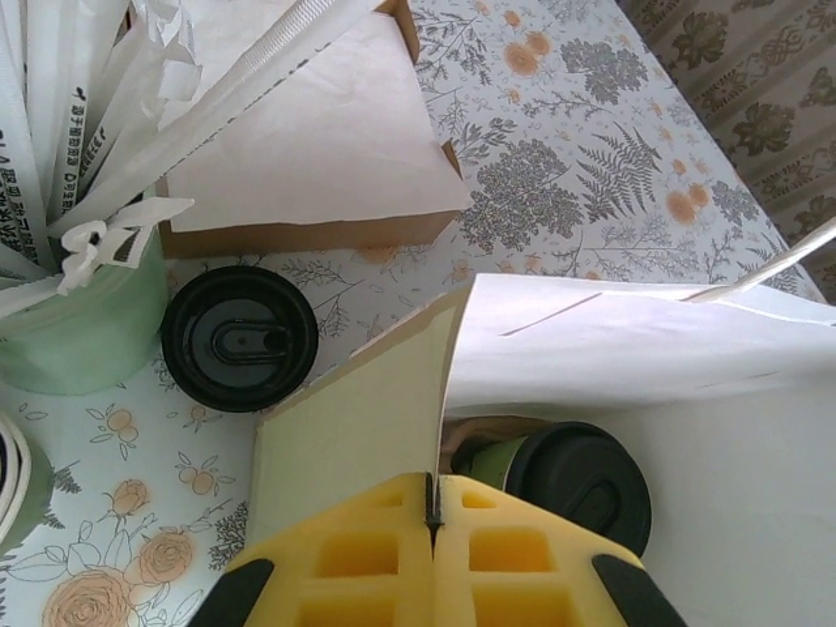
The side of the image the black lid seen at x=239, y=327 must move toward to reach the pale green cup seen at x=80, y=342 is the left.
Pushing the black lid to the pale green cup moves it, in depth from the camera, closer
